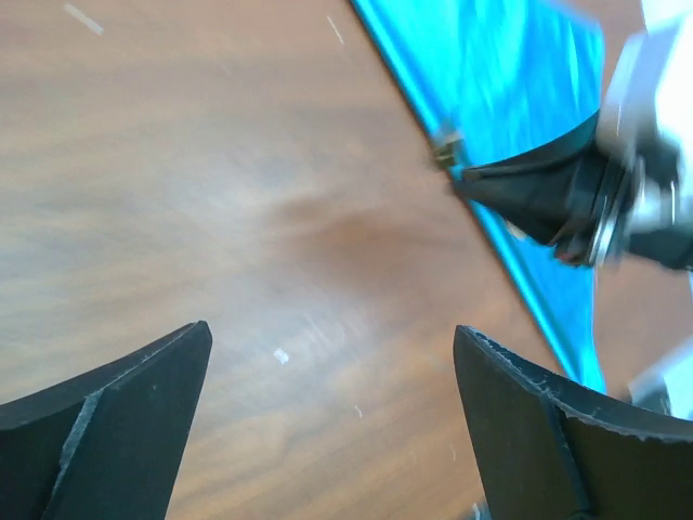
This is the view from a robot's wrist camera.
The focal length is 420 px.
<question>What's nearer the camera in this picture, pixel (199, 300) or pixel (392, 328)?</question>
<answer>Pixel (199, 300)</answer>
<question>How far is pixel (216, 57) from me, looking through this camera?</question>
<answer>Around 32.3 cm</answer>
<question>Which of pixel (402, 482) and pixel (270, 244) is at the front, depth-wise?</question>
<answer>Pixel (270, 244)</answer>
